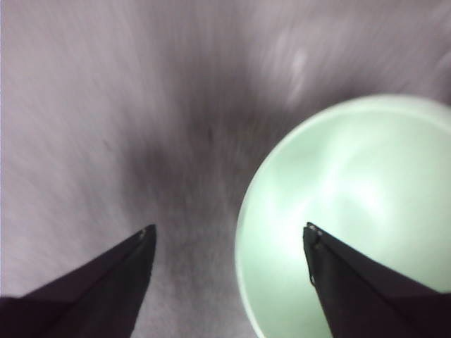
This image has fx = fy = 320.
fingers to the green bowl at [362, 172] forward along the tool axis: 8.6 cm
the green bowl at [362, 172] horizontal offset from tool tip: right 8.8 cm
